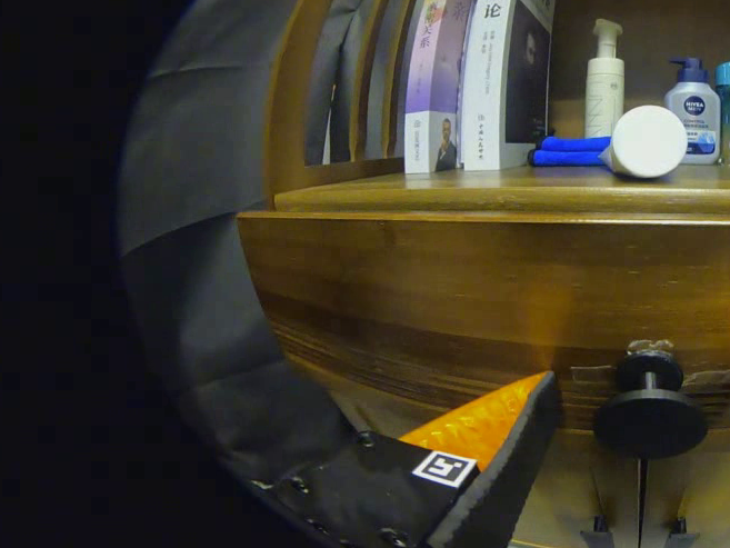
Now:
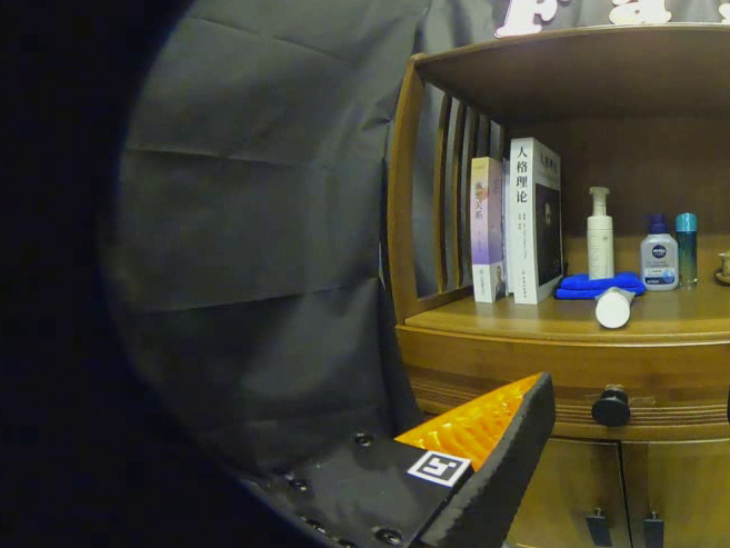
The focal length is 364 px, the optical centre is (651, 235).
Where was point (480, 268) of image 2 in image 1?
[416, 118]
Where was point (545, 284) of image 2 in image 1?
[516, 143]
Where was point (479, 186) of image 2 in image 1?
[433, 7]
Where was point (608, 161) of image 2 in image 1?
[619, 11]
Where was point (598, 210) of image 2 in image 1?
[604, 51]
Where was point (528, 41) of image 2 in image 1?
out of view
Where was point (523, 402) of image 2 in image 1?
on the gripper
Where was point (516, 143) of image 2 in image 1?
out of view
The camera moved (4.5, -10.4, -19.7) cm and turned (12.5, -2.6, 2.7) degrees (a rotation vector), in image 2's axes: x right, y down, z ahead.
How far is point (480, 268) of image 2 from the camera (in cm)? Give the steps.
Same point in image 1: (416, 118)
Lens distortion: too large to triangulate
Depth ≈ 49.4 cm
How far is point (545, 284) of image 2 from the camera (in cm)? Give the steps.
Same point in image 1: (516, 143)
Lens distortion: too large to triangulate
Depth ≈ 54.1 cm
